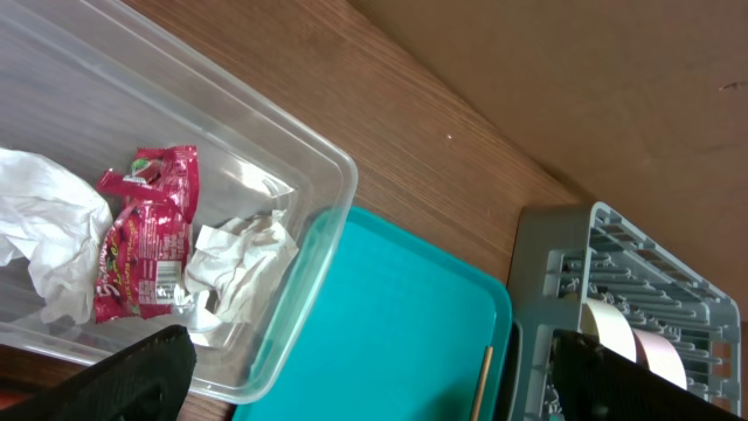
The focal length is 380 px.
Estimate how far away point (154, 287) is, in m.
0.286
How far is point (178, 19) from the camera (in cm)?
34.2
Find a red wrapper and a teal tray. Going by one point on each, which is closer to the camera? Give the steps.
Red wrapper: pixel (146, 247), depth ≈ 28.5 cm
Teal tray: pixel (411, 311), depth ≈ 43.0 cm
Compare the depths: 28.5 < 43.0
Answer: red wrapper
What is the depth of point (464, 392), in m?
0.456
